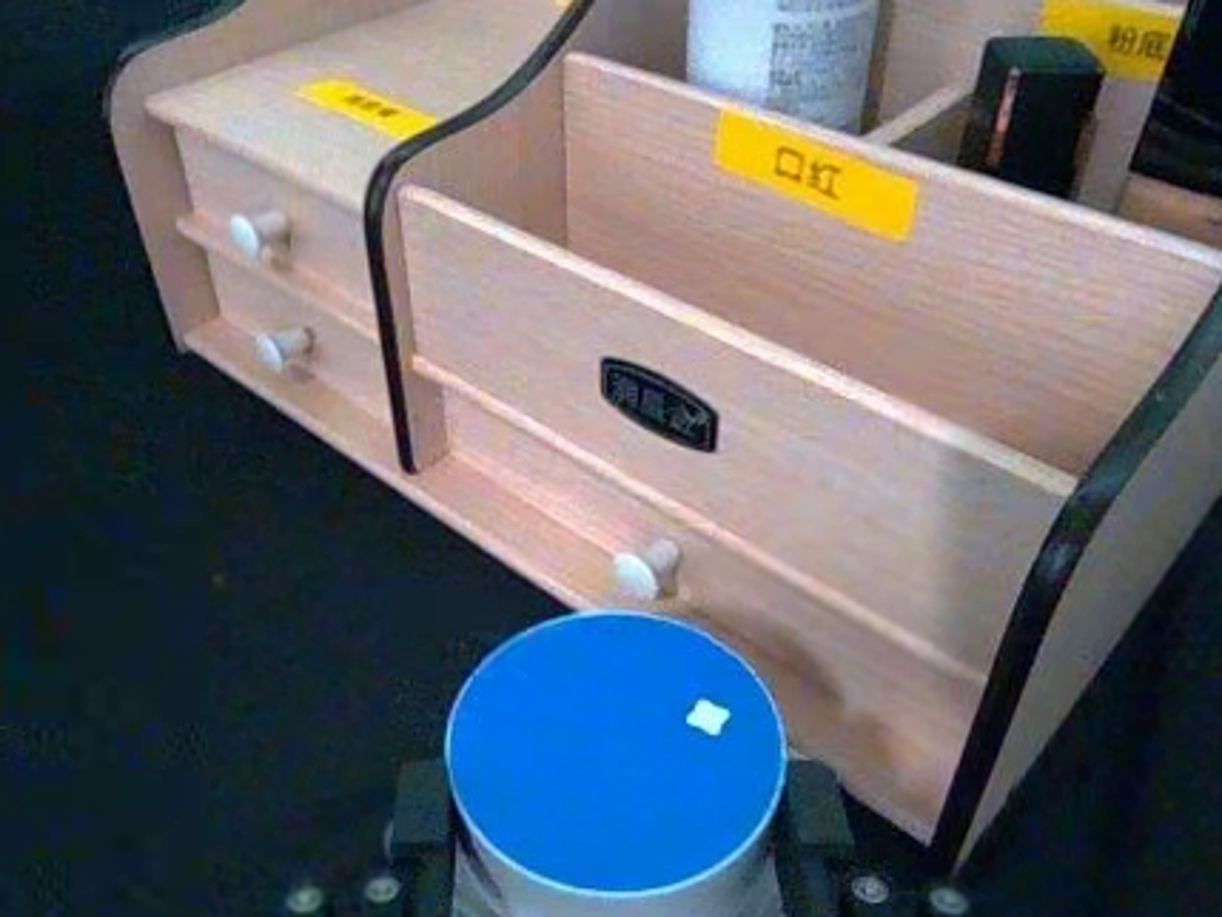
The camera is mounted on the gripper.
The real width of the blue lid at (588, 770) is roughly 4.6 cm.
